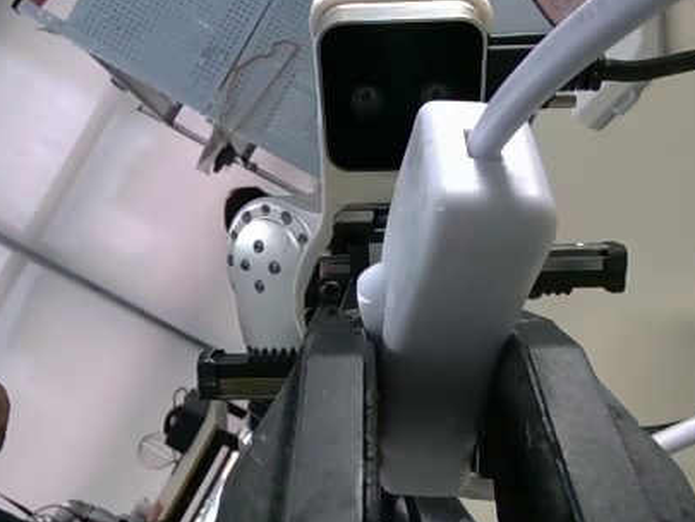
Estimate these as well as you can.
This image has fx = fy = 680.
depth order pixel (450, 328) vs pixel (357, 206) - farther: pixel (357, 206)
depth order pixel (678, 345) vs pixel (416, 452) - farther: pixel (678, 345)
depth order pixel (326, 409) vs pixel (359, 129) - farther: pixel (359, 129)
